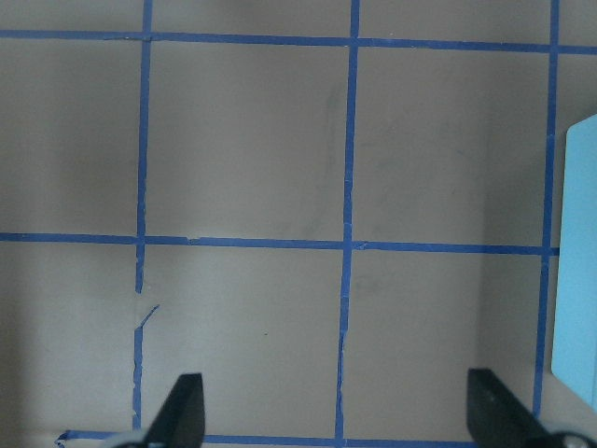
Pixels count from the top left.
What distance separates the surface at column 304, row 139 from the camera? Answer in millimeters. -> 510
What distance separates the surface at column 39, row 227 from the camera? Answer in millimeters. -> 512
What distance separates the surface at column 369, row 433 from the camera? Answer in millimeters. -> 523
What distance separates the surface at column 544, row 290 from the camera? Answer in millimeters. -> 519
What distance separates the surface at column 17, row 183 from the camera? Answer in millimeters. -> 510
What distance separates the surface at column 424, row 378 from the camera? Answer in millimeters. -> 522
